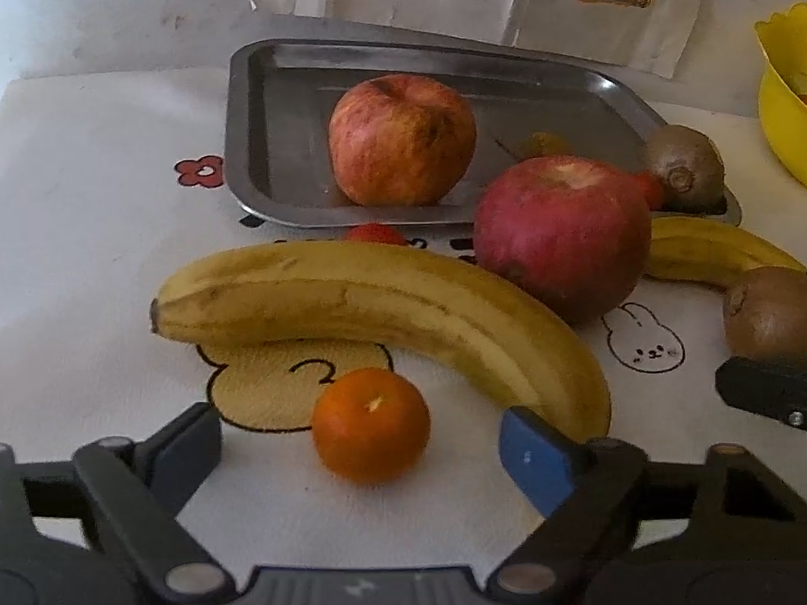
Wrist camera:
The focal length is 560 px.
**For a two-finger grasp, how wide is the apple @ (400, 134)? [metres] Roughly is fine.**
0.06 m.

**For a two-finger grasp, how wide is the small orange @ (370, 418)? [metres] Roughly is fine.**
0.03 m.

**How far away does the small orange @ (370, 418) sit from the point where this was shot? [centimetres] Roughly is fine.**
15 cm.

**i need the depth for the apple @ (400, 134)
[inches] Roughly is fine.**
9 in.

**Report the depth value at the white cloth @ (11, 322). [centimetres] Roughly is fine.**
18 cm.

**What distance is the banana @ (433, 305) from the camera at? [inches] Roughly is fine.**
7 in.

